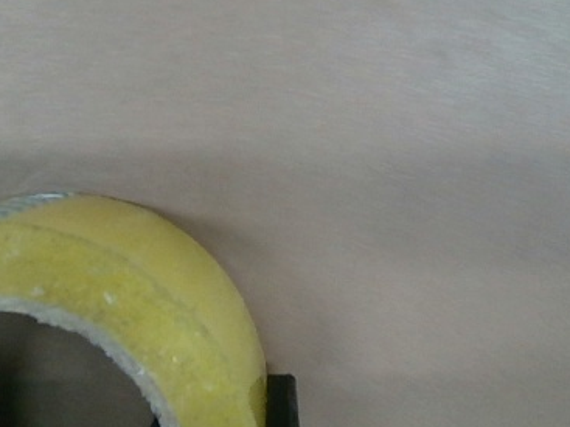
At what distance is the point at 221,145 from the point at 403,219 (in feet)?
0.16

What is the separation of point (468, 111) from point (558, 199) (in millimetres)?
33

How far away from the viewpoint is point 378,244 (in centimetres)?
15.5

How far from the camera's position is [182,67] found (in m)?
0.15

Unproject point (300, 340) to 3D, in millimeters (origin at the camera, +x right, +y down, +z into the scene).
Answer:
(4, 33, 159)

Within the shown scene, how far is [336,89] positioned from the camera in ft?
0.49

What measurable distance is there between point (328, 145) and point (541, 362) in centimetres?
8.1

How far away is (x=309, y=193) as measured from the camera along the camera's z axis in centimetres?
15.2

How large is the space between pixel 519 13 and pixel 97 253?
0.11 m

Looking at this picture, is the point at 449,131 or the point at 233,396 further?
the point at 449,131

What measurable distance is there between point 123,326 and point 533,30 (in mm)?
118

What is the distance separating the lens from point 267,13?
0.14m

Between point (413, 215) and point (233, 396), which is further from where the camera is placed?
point (413, 215)

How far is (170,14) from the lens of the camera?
0.470ft

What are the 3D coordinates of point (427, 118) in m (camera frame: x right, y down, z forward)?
(0.036, -0.024, 0.150)

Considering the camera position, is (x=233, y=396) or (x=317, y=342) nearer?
(x=233, y=396)

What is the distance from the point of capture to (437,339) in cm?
16.0

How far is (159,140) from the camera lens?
14.9 cm

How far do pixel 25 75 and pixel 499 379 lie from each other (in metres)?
0.14

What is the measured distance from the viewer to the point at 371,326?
15.9 cm

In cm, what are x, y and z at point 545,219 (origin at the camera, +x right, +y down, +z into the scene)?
(6.7, 0.2, 15.5)
